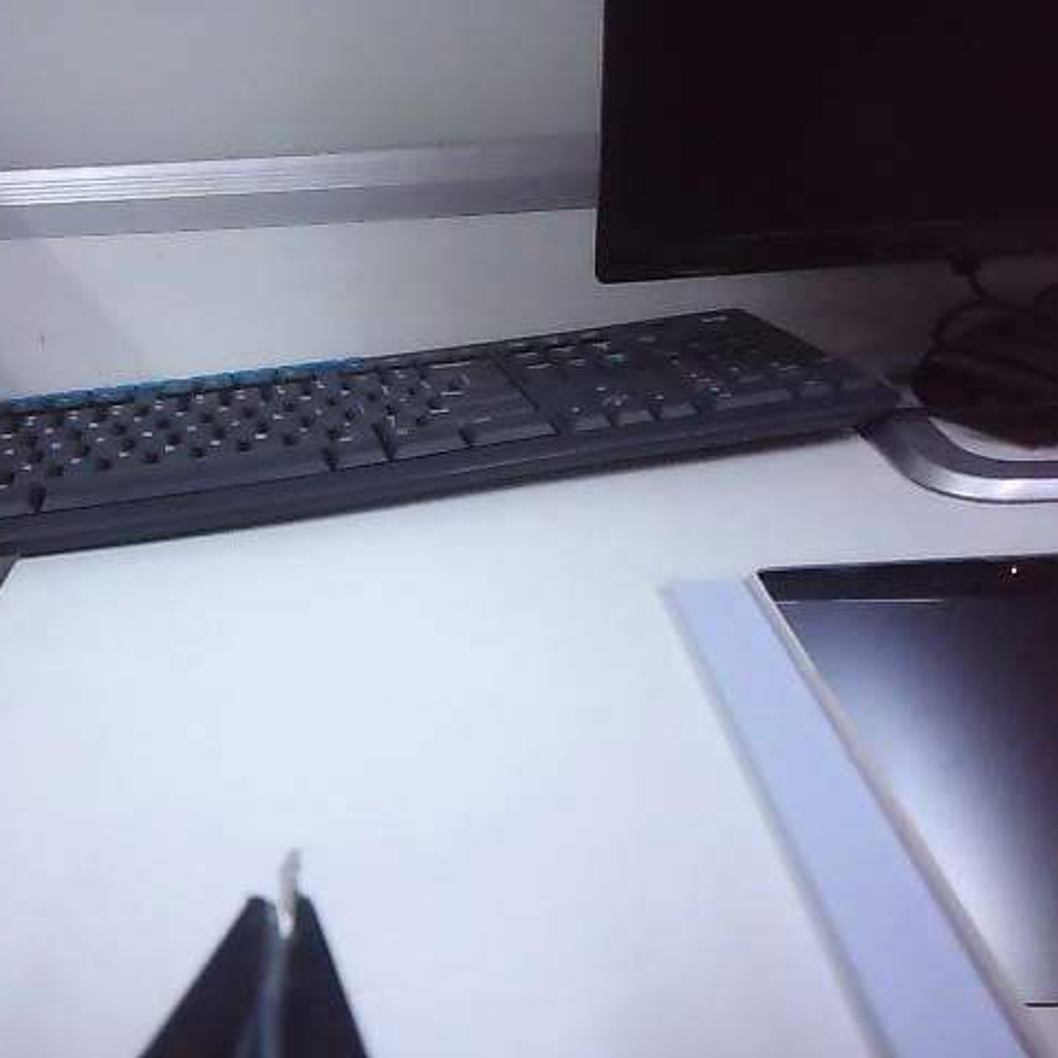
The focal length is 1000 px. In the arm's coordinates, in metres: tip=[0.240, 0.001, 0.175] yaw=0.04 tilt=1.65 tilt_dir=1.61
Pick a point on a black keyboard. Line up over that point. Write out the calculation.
Black keyboard: pixel (364, 430)
Going straight down, the gripper lands: below the picture
Offset right in the picture ≈ -0.003 m
Offset up in the picture ≈ 0.317 m
Picture right, in the arm's axes = (cos(yaw), sin(yaw)) = (cos(0.04), sin(0.04)) = (0.999, 0.040)
Picture up, in the arm's axes = (-sin(yaw), cos(yaw)) = (-0.040, 0.999)
Move = offset right × picture right + offset up × picture up = -0.003 × (0.999, 0.040) + 0.317 × (-0.040, 0.999) = (-0.016, 0.317) m
Target = tip + move = (0.240, 0.001) + (-0.016, 0.317) = (0.224, 0.318) m
Length of the move = √((-0.016)² + 0.317²) = 0.317 m
Lined up to begin with (within 0.02 m)? 0.317 ≥ 0.02, so no
